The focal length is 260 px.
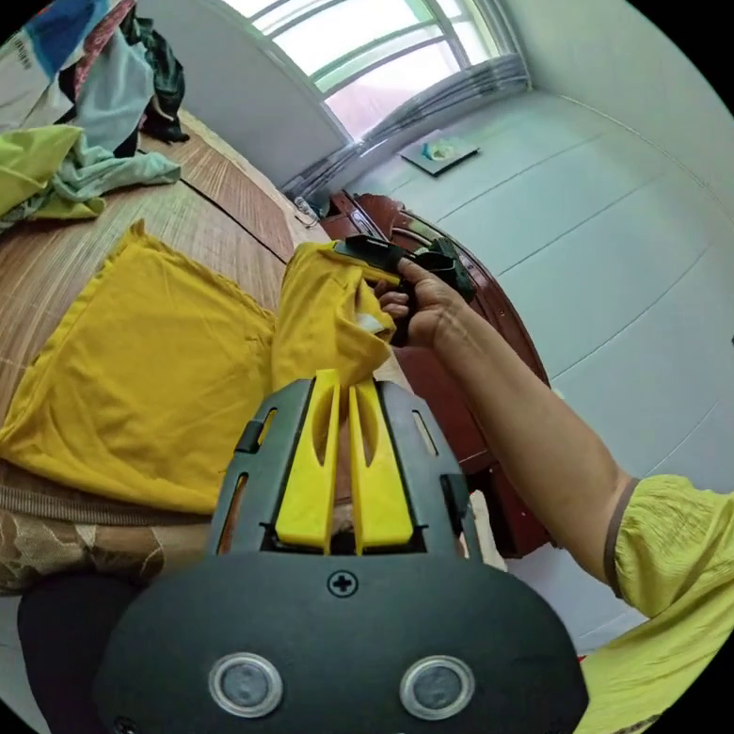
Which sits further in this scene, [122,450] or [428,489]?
[122,450]

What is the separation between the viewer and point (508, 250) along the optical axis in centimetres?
147.3

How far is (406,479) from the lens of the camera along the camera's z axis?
0.074 metres

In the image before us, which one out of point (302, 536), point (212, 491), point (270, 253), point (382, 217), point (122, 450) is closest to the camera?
point (302, 536)

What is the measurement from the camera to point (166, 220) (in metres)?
0.423

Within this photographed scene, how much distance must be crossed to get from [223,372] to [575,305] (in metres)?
1.651

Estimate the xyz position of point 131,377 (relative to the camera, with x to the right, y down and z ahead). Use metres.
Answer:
(-0.262, 0.010, 0.221)

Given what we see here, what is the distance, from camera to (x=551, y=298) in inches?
50.28

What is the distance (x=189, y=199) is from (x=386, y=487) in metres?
0.844

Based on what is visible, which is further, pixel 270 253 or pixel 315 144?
pixel 315 144

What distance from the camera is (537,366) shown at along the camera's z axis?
1.059 m

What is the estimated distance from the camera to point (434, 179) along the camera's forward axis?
6.393 feet

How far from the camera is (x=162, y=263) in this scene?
350mm

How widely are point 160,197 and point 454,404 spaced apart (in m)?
1.175

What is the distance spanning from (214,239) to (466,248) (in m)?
1.400

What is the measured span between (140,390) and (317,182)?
2764 millimetres

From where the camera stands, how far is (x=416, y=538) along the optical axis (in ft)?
0.202

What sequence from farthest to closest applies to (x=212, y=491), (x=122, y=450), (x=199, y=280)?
1. (x=199, y=280)
2. (x=212, y=491)
3. (x=122, y=450)

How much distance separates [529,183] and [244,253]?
2.069 m

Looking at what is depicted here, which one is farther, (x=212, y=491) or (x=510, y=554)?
(x=510, y=554)

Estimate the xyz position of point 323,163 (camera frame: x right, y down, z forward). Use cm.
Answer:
(-39.6, -205.1, 218.6)

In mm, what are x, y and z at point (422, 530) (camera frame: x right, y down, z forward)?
(15, 42, 61)

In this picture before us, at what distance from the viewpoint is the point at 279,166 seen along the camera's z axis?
2048mm
